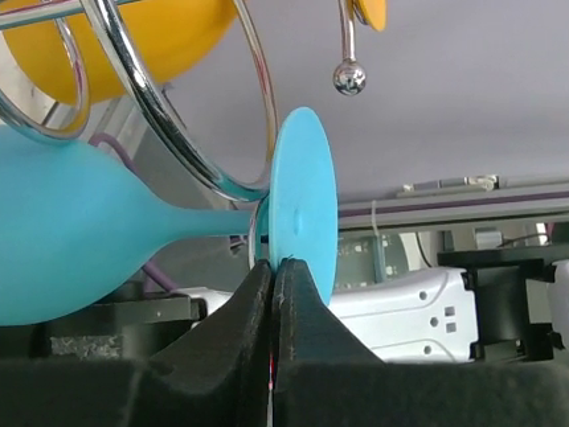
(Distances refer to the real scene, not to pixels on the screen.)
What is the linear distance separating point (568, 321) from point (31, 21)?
0.344m

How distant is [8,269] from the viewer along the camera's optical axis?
174 millimetres

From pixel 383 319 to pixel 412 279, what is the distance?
0.038 meters

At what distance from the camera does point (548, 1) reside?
0.395 metres

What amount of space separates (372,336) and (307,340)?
244 millimetres

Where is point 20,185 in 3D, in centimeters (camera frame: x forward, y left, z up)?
(16.7, 8.4, 0.9)

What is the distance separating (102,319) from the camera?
0.251 m

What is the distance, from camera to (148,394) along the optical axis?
0.115 feet

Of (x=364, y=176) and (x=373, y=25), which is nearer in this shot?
(x=373, y=25)

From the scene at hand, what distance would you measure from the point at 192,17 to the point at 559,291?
0.943ft

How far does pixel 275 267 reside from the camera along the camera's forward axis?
0.133 metres

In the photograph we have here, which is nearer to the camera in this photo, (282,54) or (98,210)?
(98,210)

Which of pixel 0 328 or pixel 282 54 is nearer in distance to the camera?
pixel 0 328

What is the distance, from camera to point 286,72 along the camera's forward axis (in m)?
0.494

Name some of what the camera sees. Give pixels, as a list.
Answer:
- orange glass (168,29)
- blue wine glass (5,225)

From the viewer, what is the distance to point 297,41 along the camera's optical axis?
0.466 meters

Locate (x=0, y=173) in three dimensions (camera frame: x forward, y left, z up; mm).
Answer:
(167, 90, 13)

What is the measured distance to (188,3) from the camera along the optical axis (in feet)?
0.738
